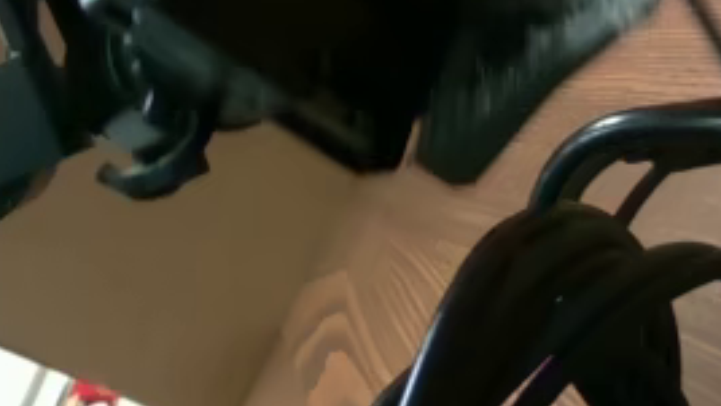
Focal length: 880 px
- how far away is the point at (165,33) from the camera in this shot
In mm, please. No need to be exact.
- In camera coordinates, the point at (165,33) has a depth of 212 mm.
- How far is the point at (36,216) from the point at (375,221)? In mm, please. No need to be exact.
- A straight line from the point at (36,216) to the point at (375,221) would be 343 mm long.
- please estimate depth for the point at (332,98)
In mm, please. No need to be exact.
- In camera coordinates, the point at (332,98) has a depth of 236 mm.
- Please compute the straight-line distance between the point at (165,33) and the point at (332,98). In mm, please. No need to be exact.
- Measured point to point, the point at (165,33) and the point at (332,98) are 47 mm apart.
